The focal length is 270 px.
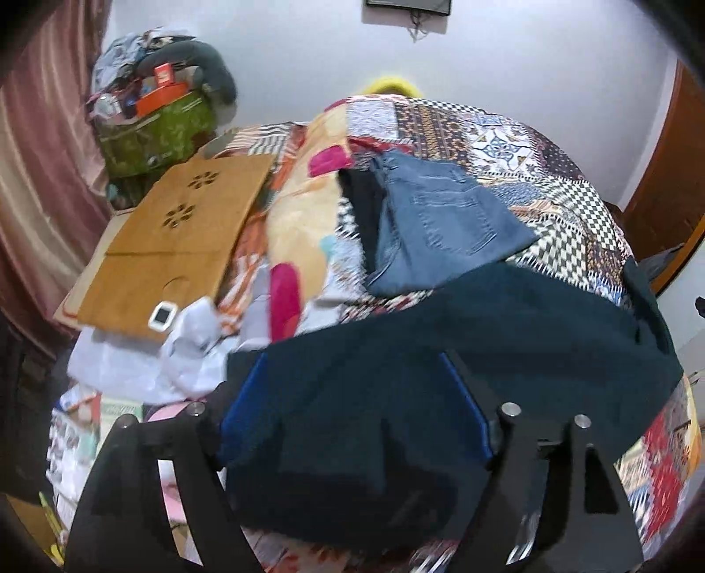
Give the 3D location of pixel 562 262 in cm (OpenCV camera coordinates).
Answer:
(32.2, -3.3, 32.7)

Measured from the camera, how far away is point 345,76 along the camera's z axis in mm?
1100

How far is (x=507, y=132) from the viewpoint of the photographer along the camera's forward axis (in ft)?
1.908

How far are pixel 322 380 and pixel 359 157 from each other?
0.458 meters

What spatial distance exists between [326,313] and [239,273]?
0.203 metres

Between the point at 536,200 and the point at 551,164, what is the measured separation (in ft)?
0.917

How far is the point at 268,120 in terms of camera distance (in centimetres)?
129.4

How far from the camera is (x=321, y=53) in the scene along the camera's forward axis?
0.989 meters

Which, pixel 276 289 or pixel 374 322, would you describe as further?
pixel 276 289

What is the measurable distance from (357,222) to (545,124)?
162.1 cm

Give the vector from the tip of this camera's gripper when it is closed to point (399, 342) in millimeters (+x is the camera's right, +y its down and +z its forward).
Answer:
(41, 17, 107)

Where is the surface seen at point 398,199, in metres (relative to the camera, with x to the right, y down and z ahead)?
(0.070, -0.133, 0.409)

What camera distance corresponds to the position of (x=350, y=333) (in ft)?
0.834

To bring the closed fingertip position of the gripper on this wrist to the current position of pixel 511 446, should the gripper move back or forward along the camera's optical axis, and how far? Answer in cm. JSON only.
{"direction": "back", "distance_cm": 7.6}

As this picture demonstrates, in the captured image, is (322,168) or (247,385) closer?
(247,385)

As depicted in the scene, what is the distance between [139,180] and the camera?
108.8cm

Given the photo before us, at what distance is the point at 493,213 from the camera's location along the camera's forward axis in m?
0.388

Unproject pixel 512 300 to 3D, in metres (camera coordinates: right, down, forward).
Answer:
(0.161, 0.016, 0.242)

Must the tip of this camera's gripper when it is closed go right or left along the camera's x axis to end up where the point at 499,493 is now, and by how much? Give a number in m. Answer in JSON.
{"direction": "right", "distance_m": 0.033}

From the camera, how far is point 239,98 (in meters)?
1.164

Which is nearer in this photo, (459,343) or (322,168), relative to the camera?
(459,343)

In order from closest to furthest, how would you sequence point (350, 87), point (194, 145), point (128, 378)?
1. point (128, 378)
2. point (194, 145)
3. point (350, 87)

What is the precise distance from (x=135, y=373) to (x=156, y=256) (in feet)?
0.716

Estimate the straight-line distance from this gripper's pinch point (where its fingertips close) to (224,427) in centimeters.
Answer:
7.5

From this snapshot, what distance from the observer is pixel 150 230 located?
0.437m

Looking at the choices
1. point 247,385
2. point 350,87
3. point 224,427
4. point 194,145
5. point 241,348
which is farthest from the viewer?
point 350,87

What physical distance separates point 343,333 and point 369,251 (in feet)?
0.588
